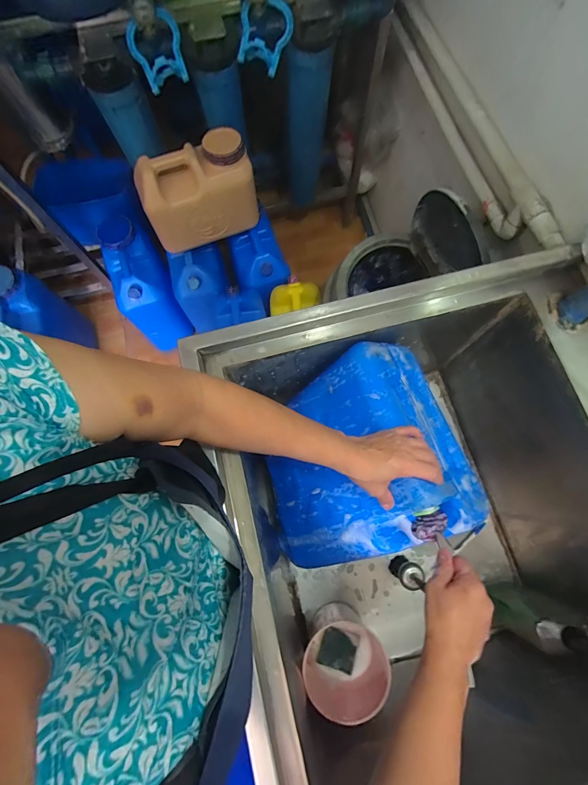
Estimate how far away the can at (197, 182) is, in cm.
98.6
